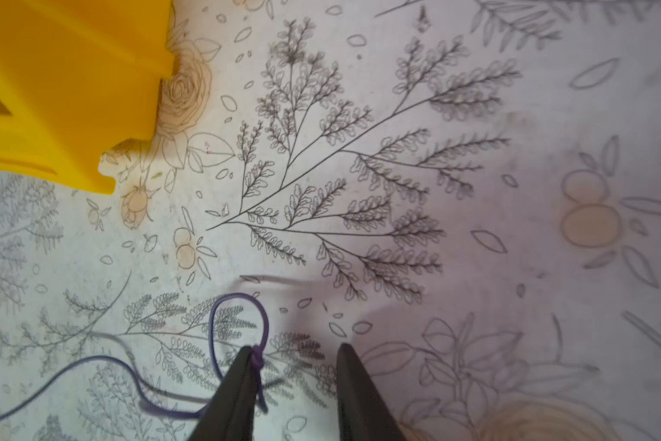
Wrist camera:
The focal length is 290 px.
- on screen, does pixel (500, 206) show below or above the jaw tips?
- Pixel (500, 206) appears above the jaw tips in the photo.
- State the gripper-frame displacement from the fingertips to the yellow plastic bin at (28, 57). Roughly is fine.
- Move 0.08 m to the left, 0.08 m up and 0.03 m forward.
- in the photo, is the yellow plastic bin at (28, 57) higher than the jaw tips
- Yes.
